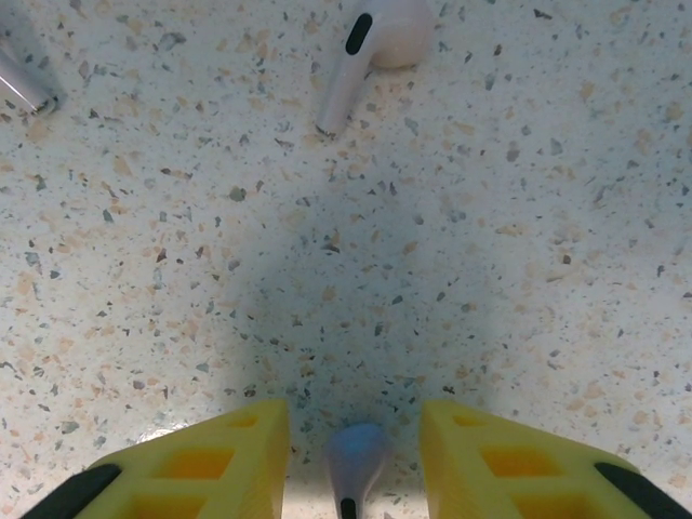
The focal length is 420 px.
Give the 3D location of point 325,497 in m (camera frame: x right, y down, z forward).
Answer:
(-0.005, 0.057, 0.103)

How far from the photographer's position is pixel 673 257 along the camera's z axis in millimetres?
96

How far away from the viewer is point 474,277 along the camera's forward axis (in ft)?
0.319

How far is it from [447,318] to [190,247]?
61 millimetres

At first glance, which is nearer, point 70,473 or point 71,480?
point 71,480

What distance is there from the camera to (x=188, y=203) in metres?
0.096

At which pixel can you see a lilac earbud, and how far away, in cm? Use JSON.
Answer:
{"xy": [355, 455], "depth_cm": 9.5}

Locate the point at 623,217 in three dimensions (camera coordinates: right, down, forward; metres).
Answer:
(0.063, -0.010, 0.096)

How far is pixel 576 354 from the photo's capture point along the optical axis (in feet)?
0.323

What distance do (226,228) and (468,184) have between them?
0.056 metres

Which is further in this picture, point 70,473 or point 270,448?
point 70,473

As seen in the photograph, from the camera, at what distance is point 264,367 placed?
10.0 cm

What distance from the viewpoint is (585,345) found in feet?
0.323

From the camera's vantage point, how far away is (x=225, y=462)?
0.232 ft

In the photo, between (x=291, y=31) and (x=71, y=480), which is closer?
(x=71, y=480)

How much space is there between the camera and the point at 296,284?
0.321ft

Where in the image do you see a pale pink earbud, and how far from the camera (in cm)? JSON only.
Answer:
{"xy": [368, 44], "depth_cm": 8.2}
